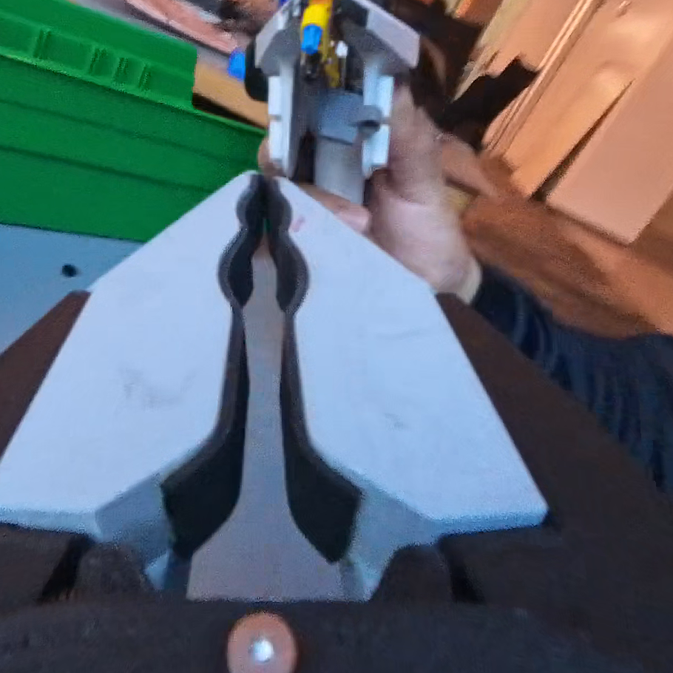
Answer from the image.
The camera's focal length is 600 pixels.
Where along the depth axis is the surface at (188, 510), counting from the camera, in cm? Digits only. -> 7.4
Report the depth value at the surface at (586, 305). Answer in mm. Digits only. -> 3676
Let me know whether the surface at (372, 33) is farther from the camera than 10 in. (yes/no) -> No
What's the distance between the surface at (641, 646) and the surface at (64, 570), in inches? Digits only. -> 2.1
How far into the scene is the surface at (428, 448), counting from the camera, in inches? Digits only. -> 3.0
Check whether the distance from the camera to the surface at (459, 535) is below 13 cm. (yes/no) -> Yes
